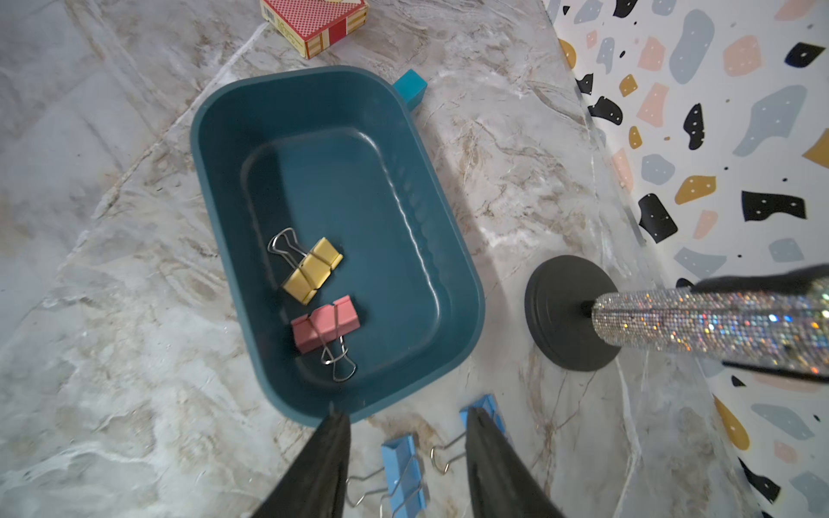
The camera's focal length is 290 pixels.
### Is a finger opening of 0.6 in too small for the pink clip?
Yes

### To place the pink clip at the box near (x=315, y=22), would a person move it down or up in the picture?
Up

